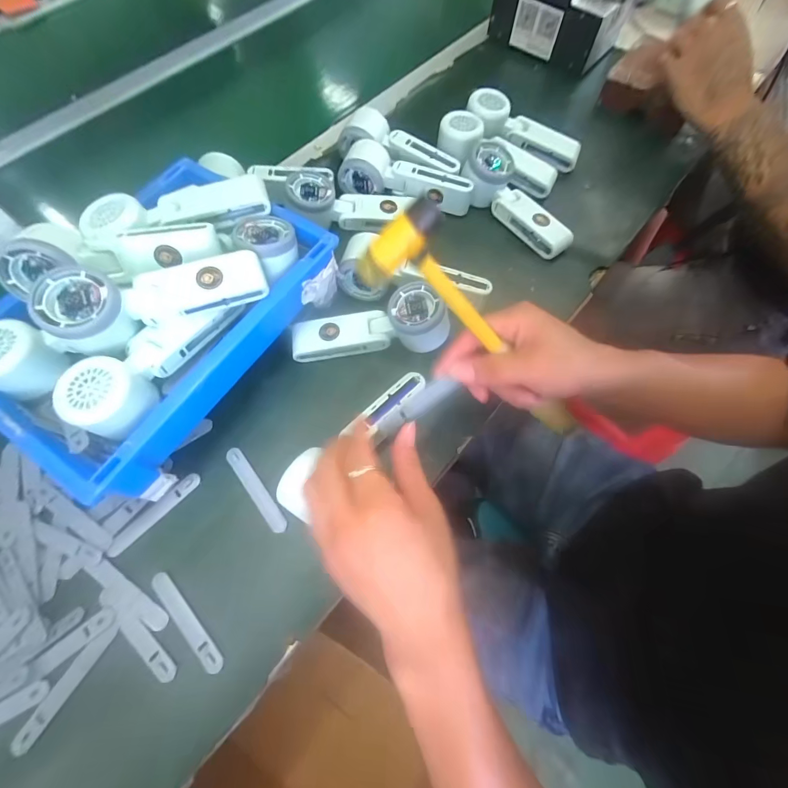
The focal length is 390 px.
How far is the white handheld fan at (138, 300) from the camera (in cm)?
31.9
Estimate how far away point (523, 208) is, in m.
0.466
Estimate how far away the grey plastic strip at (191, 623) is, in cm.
32.3
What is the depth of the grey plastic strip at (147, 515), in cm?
35.7
